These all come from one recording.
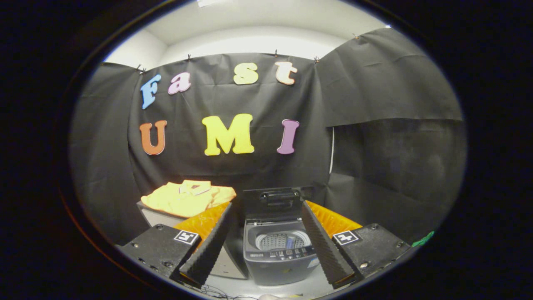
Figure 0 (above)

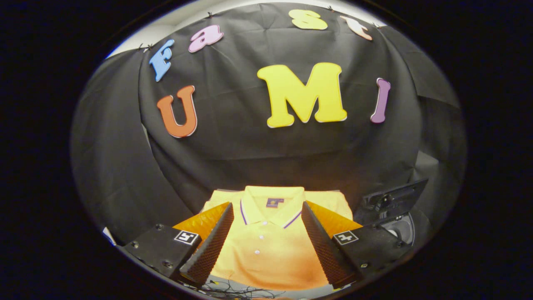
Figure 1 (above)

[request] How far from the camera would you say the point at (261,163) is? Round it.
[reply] 65 centimeters.
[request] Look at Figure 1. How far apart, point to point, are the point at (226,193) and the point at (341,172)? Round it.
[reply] 62 centimeters.
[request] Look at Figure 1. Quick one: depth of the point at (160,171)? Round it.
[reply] 68 centimeters.
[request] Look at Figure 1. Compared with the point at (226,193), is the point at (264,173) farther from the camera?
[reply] Yes.
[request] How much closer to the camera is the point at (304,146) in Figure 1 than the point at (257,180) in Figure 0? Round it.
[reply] 38 centimeters.
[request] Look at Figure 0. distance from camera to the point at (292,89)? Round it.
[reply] 93 centimeters.
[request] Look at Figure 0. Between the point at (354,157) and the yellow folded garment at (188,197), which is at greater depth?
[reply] The point at (354,157).
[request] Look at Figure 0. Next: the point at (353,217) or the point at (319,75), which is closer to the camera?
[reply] The point at (353,217).
